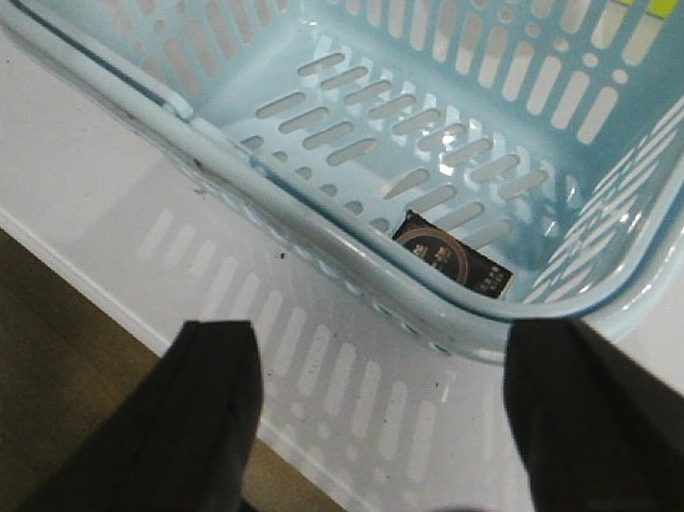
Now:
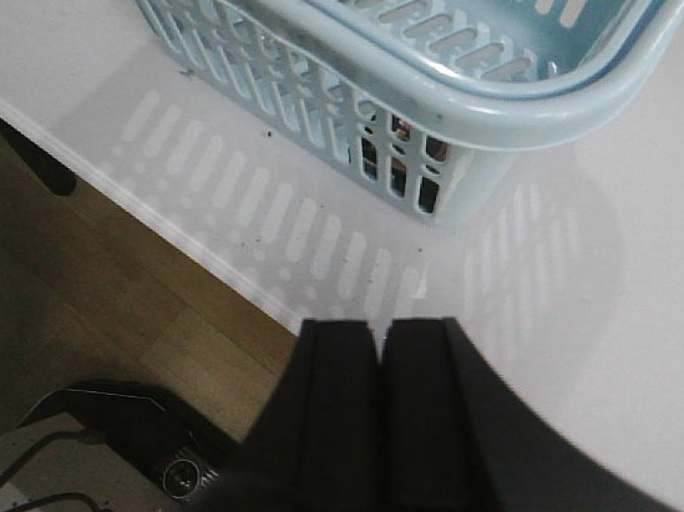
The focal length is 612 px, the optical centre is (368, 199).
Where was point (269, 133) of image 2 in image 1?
[282, 255]
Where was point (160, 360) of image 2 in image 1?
hidden
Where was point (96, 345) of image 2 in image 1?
[115, 406]
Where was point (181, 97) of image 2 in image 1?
[194, 217]
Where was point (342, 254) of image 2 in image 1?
[356, 388]
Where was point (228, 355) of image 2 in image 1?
hidden
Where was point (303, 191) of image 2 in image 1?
[316, 317]
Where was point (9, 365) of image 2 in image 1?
[29, 426]
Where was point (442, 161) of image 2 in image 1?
hidden
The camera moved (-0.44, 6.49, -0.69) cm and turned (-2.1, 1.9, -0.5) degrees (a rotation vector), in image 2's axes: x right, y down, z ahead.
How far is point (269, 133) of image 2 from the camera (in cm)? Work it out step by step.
Match in image 1: (282, 255)
Lens distortion: small
Corrected for the turn = (282, 255) rotated by (2.1, -1.9, 0.5) degrees = (261, 232)
Parallax in y = 232 - 133 = 99 px
Pixels from centre = 232 - 199 = 33 px
Depth = (focal length * move down - pixels from centre * move ahead) / parallax = (612 * 6.49 - 33 * (-0.69)) / 99 = (3971.88 - (-22.77)) / 99 = 3994.65 / 99 = 40.4 cm
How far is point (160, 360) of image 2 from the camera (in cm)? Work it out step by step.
Match in image 1: hidden, so can't triangulate
Depth by eye: about 113.8 cm
